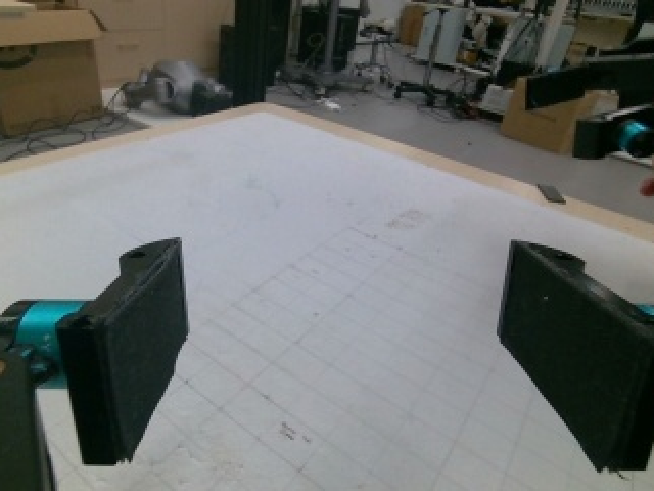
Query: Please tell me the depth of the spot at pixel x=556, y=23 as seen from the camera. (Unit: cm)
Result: It's about 306.5 cm away.
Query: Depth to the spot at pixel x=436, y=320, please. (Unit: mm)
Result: Roughly 286 mm from the viewpoint.
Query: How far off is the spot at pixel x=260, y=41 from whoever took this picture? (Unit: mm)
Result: Estimated at 1385 mm.
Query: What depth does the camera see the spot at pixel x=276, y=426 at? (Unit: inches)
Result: The camera is 8.0 in from the spot at pixel x=276, y=426.
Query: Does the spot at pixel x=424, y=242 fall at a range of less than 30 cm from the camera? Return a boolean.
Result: false
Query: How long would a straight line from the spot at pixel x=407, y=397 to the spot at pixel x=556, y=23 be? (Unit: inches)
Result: Roughly 140.8 in.
